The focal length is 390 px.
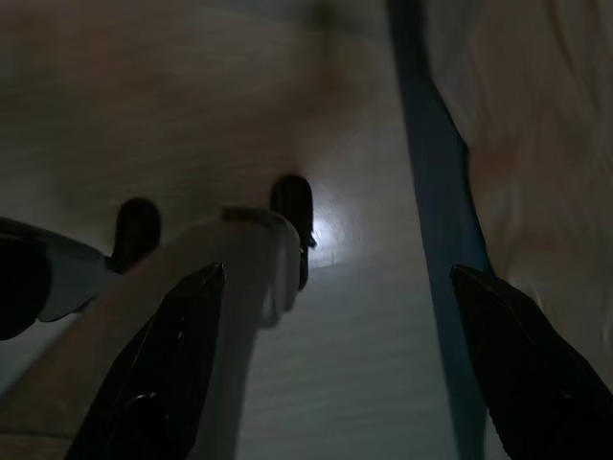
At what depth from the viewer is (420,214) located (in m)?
0.61

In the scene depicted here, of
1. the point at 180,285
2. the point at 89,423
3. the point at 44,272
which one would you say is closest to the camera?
the point at 89,423

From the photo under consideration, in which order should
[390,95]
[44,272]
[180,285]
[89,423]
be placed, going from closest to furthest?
[89,423]
[180,285]
[44,272]
[390,95]

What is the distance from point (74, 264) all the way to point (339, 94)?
42.2 centimetres

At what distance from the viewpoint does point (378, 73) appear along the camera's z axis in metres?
0.58

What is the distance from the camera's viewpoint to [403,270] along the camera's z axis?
639mm

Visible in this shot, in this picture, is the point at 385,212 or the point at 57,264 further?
the point at 385,212

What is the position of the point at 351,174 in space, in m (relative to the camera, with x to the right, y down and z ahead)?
(0.070, -0.078, 0.610)

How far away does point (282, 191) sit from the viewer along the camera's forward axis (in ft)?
1.99

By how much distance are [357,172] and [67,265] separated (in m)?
0.41

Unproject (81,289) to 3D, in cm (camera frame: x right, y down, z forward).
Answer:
(-22.6, 6.6, 39.0)

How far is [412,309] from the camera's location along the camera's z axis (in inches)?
25.65

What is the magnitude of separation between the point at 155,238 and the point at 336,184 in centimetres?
29.9

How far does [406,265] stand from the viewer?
63.7 cm

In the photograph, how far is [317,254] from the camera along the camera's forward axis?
63.8 centimetres

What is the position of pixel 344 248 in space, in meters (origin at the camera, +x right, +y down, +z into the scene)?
(0.062, 0.039, 0.634)

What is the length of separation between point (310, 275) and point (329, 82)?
0.30 metres

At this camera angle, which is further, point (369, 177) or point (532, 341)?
point (369, 177)

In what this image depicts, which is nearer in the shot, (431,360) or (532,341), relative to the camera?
(532,341)

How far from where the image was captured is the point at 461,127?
46.1 cm

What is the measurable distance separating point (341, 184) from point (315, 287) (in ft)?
0.58

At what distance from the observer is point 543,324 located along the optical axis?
7.9cm
